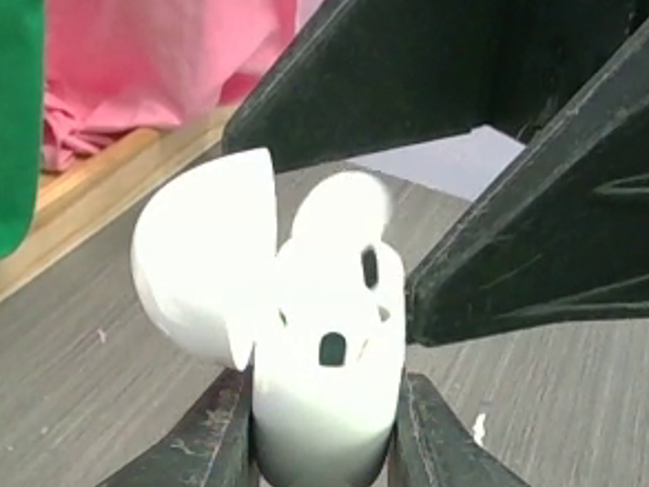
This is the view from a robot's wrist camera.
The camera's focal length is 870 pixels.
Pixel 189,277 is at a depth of 11.2 cm.
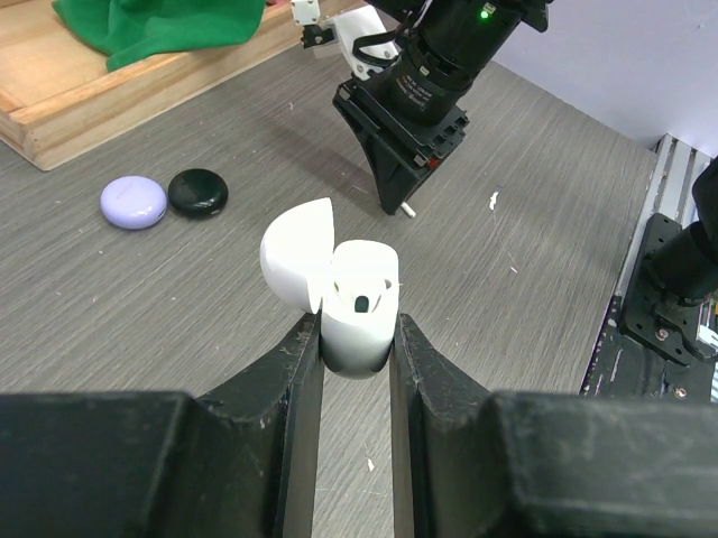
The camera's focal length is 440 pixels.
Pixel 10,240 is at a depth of 32.6 cm.
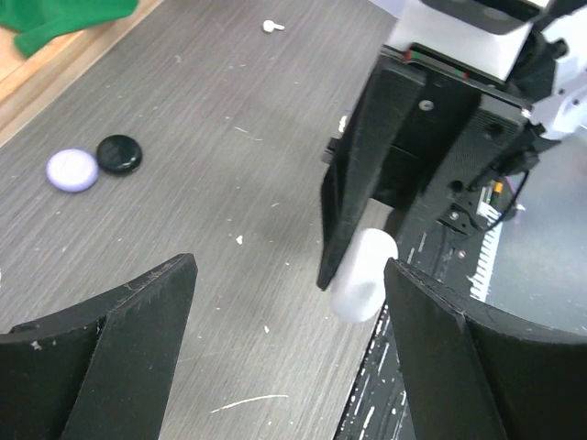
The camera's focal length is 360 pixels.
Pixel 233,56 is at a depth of 51.7 cm.
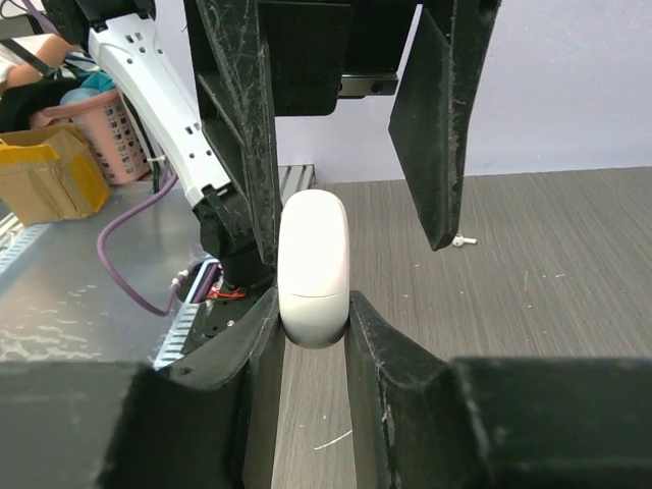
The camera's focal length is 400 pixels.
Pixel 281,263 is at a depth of 11.3 cm.
